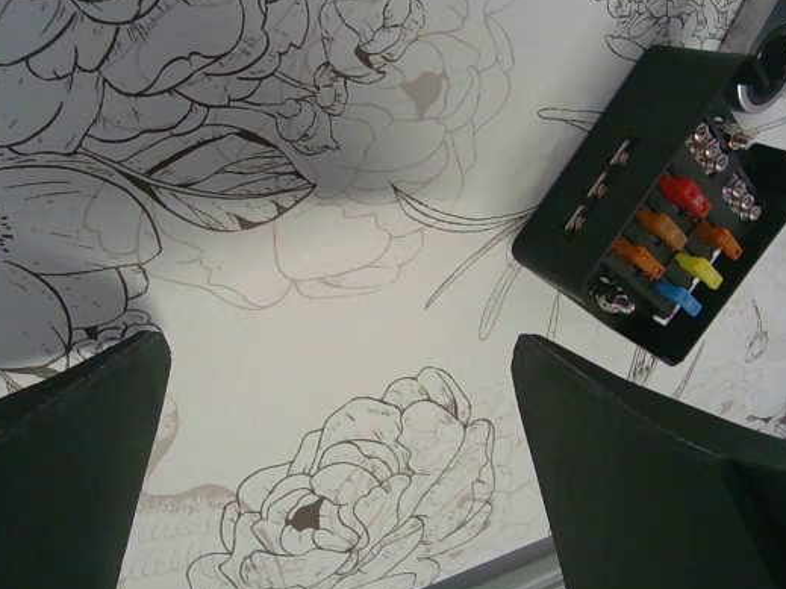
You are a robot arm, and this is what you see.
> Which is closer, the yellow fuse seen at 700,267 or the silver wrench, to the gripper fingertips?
the yellow fuse
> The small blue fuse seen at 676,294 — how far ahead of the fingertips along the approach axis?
0.048 m
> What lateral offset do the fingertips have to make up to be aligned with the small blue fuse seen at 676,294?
right by 0.126 m
